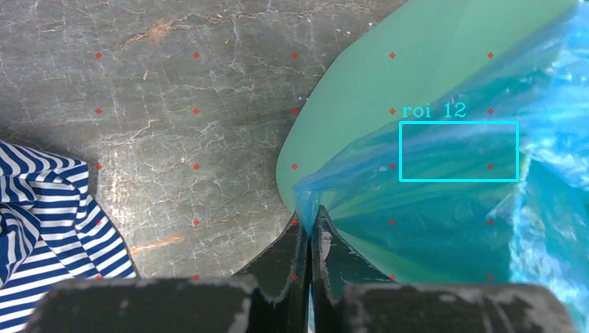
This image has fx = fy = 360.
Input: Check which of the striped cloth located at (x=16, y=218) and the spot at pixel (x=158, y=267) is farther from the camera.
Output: the spot at pixel (x=158, y=267)
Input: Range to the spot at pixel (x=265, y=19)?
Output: 0.316m
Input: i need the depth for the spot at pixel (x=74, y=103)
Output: 0.276m
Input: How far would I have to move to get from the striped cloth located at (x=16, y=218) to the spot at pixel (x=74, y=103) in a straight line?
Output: 0.090m
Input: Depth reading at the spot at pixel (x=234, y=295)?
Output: 0.033m
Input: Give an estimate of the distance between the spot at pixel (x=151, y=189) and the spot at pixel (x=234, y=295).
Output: 0.283m
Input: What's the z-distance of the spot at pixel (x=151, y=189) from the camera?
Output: 0.294m
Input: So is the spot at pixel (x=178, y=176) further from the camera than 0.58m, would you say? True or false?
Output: false
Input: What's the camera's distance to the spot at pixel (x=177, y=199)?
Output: 0.300m
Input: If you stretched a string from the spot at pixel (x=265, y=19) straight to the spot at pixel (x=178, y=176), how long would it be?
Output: 0.155m
